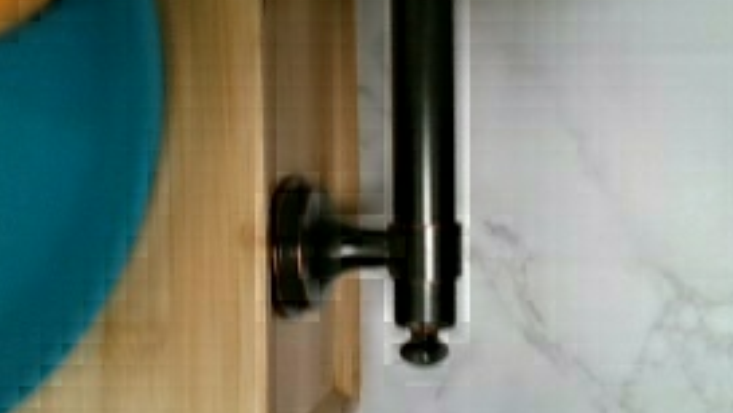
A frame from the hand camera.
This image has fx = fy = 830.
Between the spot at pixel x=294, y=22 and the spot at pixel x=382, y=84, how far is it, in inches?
3.2 in

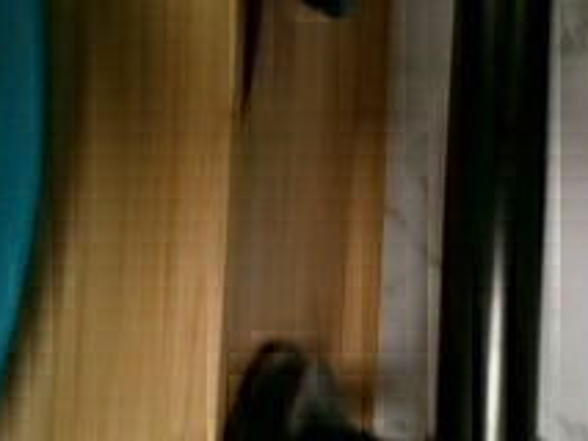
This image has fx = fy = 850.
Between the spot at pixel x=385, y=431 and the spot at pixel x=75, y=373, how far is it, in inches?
5.5 in

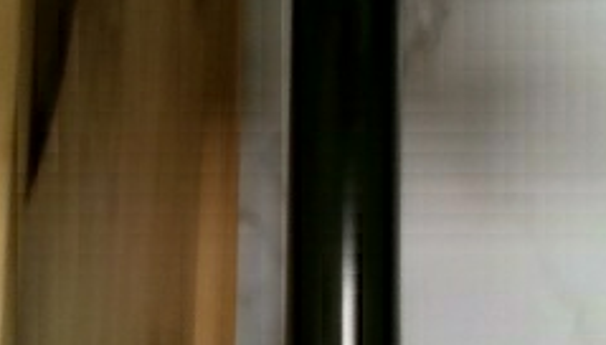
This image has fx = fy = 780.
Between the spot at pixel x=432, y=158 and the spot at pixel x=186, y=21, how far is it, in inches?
3.2 in

